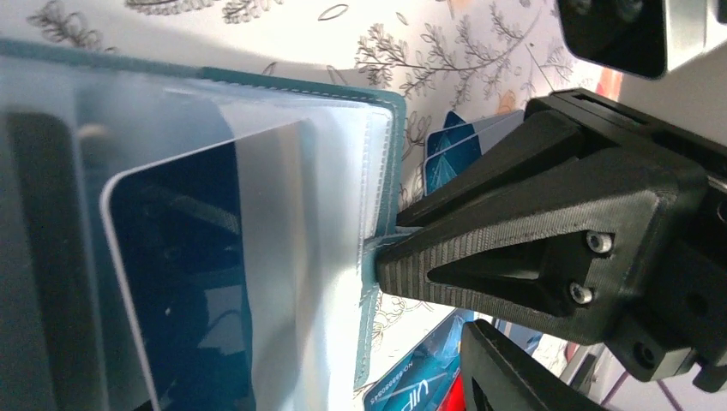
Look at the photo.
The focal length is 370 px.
nearest pick (point (240, 81), point (554, 280)) - Point (240, 81)
nearest pick (point (339, 302), point (84, 23)) - Point (84, 23)
nearest pick (point (469, 77), point (441, 292)) - Point (441, 292)
point (393, 94) depth - 11.4 cm
